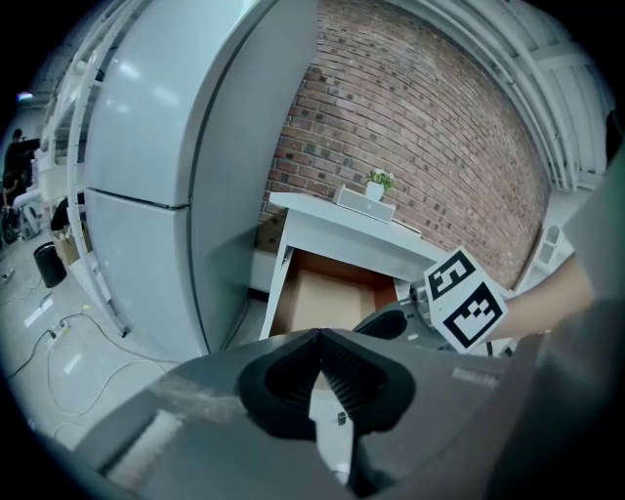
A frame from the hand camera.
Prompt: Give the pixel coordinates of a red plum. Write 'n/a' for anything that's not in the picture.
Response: n/a

Prompt: What's the depth to the open drawer? Give it in centimeters. Leave out the unit. Write 'n/a' for anything that's not in the picture.
Response: 38.7

Prompt: How far off is the point at (446, 261) from whoever took this picture? Give it in centimeters. Leave out the unit.
Response: 13.4

